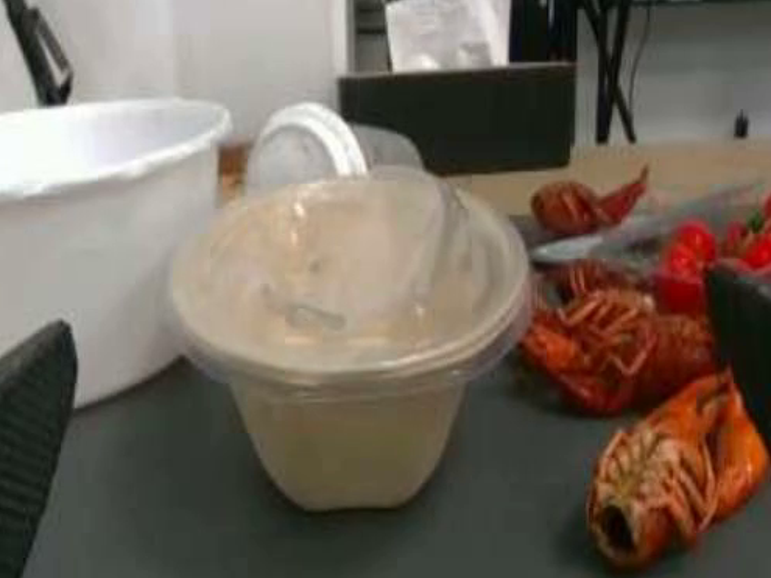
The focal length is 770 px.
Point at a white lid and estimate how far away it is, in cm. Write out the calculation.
Position in the image: (304, 142)
Endpoints: (250, 153), (354, 135)
Size in pixels = √((354 - 250)² + (153 - 135)²) = 106 px
Physical size ≈ 6.6 cm
Depth = focal length · physical size / size in pixels = 770 · 6.6 / 106 = 47.9 cm
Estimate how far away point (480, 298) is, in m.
0.270
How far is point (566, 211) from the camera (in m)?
0.532
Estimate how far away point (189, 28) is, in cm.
78.1
